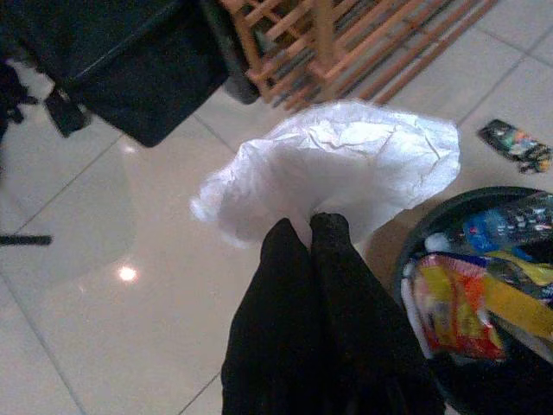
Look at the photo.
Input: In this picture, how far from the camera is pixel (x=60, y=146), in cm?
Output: 85.4 cm
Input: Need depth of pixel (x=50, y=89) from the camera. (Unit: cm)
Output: 90.9 cm
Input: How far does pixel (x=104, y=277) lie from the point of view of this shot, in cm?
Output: 73.4 cm
